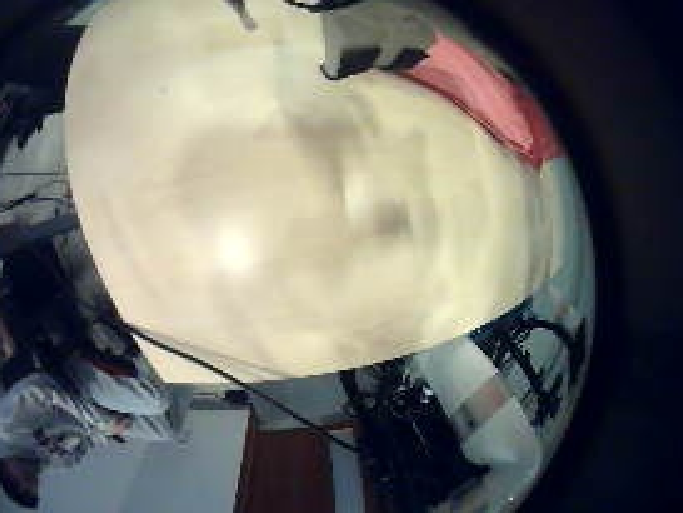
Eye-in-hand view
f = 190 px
Query: What's the 3D distance pixel <106, 198> to pixel <213, 141>? (Unit: centimetres)
Result: 11.7 centimeters
Query: Estimate the distance from the camera to pixel <323, 334>. (Unit: centimetres)
Result: 17.8 centimeters
Query: Report the point-to-point distance between pixel <218, 269> and pixel <223, 166>. (Unit: centimetres)
Result: 8.2 centimeters
Query: Looking at this photo, would you say pixel <106, 198> is nearer to the camera than pixel <258, 449>?
Result: yes
Query: Is pixel <143, 163> at less than 20 centimeters from the camera?
Result: yes
Query: Which sits further from the lens, pixel <218, 269> or pixel <213, 141>?
Result: pixel <218, 269>
Query: How far is pixel <258, 449> from pixel <143, 163>? (Unit: centimetres)
Result: 160.3 centimeters
Query: What is the distance between the camera and pixel <223, 166>? (Unit: centimetres)
Result: 11.3 centimeters
